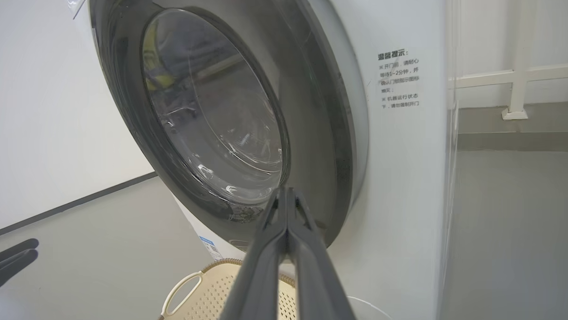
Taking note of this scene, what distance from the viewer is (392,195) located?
0.24 metres

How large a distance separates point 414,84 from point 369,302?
1.102 feet

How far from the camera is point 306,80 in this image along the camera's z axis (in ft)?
0.58

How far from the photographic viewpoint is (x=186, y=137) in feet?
1.45

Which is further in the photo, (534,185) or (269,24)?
(534,185)

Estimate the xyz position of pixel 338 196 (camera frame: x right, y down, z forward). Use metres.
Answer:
(0.051, 0.034, 0.221)

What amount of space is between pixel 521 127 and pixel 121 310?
53.74 inches

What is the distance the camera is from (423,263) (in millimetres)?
263

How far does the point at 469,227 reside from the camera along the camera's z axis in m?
0.57

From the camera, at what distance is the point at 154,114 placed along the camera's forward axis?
418 mm

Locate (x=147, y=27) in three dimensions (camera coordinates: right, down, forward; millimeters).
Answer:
(-186, -181, 303)

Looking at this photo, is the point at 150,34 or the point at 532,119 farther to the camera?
the point at 532,119

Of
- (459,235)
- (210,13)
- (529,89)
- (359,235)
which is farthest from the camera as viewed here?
(529,89)

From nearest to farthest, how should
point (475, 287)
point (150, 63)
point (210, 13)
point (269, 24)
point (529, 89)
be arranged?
1. point (269, 24)
2. point (210, 13)
3. point (150, 63)
4. point (475, 287)
5. point (529, 89)

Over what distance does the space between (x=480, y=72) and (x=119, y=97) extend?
103.1 cm

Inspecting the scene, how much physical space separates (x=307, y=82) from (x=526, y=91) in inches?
37.39

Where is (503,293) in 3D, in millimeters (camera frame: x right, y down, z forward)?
(413, 252, 428)

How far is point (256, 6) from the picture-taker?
0.567 ft

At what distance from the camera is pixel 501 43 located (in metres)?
0.70

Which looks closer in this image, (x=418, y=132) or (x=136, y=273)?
(x=418, y=132)

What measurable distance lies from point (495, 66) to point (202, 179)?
95.7 cm

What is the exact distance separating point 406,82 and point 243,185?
0.31m

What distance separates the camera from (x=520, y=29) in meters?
0.64
